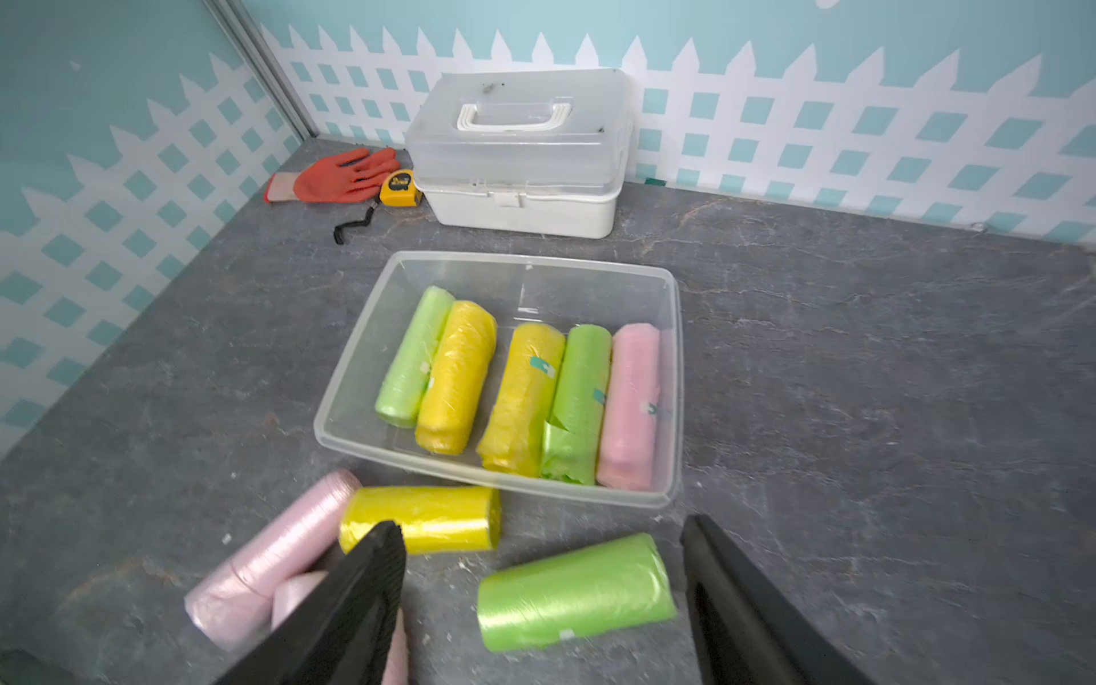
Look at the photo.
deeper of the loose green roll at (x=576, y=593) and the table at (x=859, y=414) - the table
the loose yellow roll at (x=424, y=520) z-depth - 31.6 centimeters
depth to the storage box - 39.3 centimeters
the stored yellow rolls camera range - 37.8 centimeters
